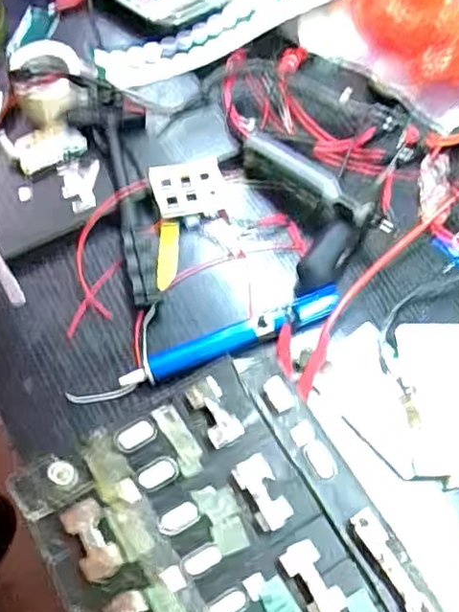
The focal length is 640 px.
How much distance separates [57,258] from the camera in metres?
0.56

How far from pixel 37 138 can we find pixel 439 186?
36.1cm

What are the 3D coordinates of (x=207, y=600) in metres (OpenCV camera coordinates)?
(-0.012, 0.163, 0.360)

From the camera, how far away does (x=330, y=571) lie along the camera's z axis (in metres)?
0.36

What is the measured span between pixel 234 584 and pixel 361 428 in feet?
0.60

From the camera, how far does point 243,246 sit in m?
0.58

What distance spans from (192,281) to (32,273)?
5.35 inches

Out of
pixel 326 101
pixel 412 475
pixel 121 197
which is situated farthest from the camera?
pixel 326 101

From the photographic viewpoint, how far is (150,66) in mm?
655

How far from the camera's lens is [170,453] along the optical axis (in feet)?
1.29

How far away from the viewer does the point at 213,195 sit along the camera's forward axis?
23.13 inches

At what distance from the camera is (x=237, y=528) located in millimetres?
379

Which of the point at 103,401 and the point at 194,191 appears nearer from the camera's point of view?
the point at 103,401

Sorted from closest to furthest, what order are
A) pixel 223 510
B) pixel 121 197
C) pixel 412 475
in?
1. pixel 223 510
2. pixel 412 475
3. pixel 121 197

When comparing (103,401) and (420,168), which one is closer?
(103,401)

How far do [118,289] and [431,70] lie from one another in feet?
1.18

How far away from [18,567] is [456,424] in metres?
0.89

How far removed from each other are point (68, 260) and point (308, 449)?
282 mm

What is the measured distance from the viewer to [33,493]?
37.8 centimetres

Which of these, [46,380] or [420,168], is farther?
[420,168]

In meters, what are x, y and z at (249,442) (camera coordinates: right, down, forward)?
(0.013, 0.086, 0.403)

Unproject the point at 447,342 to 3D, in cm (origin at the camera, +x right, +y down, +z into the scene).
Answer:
(17.7, 3.0, 51.6)

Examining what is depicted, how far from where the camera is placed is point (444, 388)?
0.50 metres
